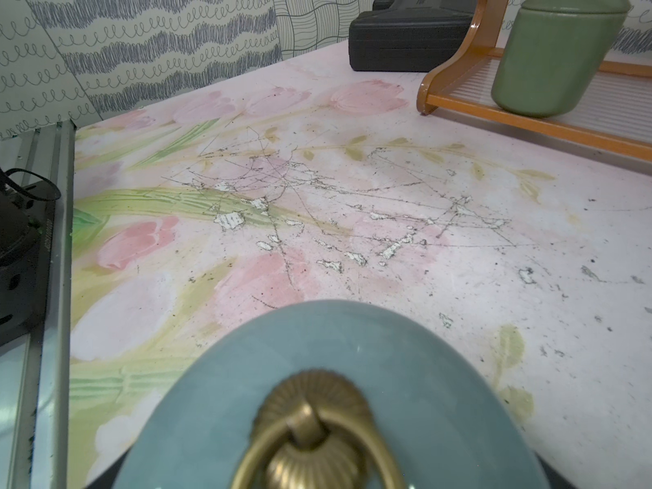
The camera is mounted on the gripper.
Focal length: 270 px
the spot at x=600, y=458 camera depth = 12cm
farther target (the spot at x=71, y=222, the spot at x=101, y=461) = the spot at x=71, y=222
the spot at x=31, y=197/the spot at x=648, y=426 farther from lens = the spot at x=31, y=197
depth of the spot at x=93, y=253 = 23cm
viewer distance to the spot at x=280, y=215 = 24cm
